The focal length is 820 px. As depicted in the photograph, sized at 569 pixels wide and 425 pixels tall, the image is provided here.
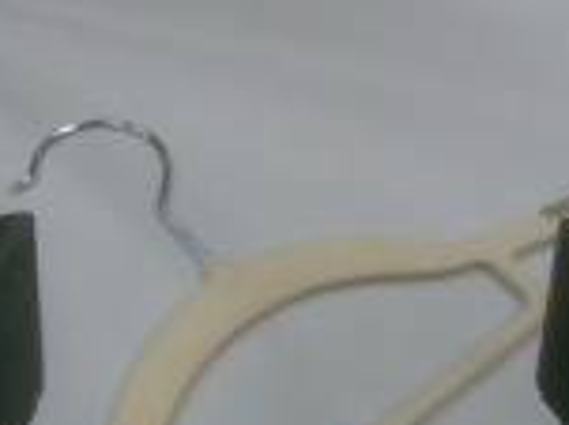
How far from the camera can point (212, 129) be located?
294 millimetres

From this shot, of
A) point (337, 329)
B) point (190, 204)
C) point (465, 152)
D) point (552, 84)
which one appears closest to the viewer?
point (337, 329)

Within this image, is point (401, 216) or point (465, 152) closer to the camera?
point (401, 216)

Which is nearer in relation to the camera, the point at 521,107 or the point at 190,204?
the point at 190,204

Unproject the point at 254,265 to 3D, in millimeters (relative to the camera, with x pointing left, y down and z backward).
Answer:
(10, 16, -257)

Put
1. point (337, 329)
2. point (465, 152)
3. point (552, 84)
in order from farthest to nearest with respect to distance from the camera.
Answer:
point (552, 84)
point (465, 152)
point (337, 329)

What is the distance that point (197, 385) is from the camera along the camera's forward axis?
231 millimetres

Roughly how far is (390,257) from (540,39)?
0.136m

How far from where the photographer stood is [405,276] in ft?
0.863

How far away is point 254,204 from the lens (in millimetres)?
274

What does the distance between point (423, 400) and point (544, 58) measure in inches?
6.56

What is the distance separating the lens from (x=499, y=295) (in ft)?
0.866

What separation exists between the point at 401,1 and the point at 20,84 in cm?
16.1

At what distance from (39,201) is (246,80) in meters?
0.093

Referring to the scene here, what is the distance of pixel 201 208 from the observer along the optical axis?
0.271 metres

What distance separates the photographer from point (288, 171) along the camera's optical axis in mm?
285

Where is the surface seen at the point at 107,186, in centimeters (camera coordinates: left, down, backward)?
(6.0, -0.9, -27.2)

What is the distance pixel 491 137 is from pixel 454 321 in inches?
3.26

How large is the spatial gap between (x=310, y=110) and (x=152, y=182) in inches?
2.65

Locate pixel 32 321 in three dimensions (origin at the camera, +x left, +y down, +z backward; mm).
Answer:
(30, 13, -94)

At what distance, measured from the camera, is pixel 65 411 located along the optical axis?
22.2 cm

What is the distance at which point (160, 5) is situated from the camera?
1.092 feet

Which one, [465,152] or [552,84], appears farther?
[552,84]
